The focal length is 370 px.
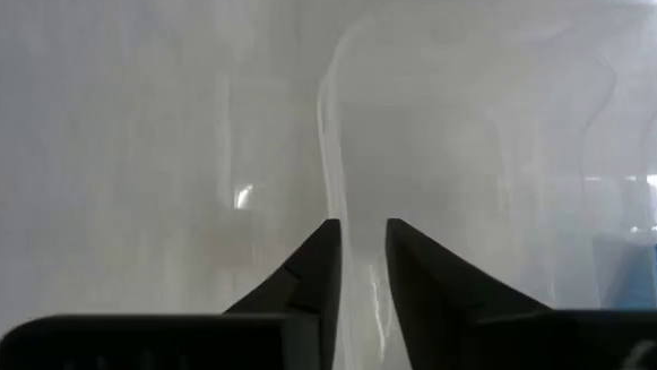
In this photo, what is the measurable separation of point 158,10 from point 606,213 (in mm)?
321

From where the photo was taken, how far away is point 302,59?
0.23 metres

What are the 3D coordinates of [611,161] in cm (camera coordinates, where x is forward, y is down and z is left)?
(25.0, -1.7, -19.8)

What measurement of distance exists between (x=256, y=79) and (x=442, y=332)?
0.637ft

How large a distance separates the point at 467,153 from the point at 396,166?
1.94 inches

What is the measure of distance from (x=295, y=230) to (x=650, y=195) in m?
0.25

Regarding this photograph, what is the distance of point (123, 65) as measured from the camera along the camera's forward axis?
21.8 cm

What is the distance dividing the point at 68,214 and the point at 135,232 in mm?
38

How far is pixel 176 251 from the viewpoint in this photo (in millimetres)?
218

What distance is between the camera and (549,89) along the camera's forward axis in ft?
0.81

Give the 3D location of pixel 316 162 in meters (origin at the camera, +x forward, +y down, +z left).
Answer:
(0.228, -0.014, 0.008)

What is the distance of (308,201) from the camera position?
0.745 ft

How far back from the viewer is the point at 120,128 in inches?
8.54

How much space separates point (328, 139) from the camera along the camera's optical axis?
0.23 m

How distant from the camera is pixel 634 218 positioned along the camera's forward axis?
25.0cm

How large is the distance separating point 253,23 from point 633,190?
0.28 meters

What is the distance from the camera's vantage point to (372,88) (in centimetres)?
23.3

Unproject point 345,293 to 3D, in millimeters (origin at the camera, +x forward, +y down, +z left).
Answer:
(228, 67, -11)
